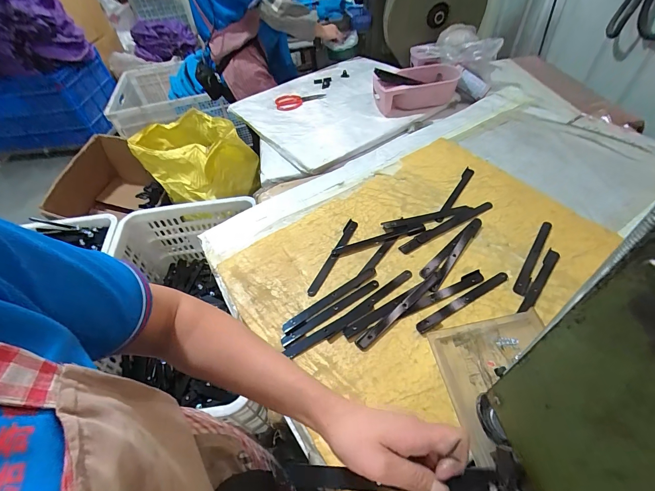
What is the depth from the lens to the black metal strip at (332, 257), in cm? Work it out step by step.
Opposite edges: (354, 221), (309, 296)
True span parallel to the image plane ≈ 19.1 cm
Span in pixels = sqrt((354 - 309)^2 + (296 - 221)^2) = 87 px
Focal length ≈ 310 px
Distance = focal length * true span / span in pixels = 310 * 19.1 / 87 = 68.1 cm
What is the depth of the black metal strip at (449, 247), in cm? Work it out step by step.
Opposite edges: (421, 276), (480, 220)
True span parallel to the image plane ≈ 17.5 cm
Span in pixels = sqrt((480 - 421)^2 + (276 - 220)^2) = 81 px
Distance = focal length * true span / span in pixels = 310 * 17.5 / 81 = 67.0 cm
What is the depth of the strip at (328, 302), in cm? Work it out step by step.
Opposite edges: (282, 330), (374, 270)
True span parallel to the image plane ≈ 21.6 cm
Span in pixels = sqrt((374 - 282)^2 + (330 - 270)^2) = 110 px
Distance = focal length * true span / span in pixels = 310 * 21.6 / 110 = 60.9 cm
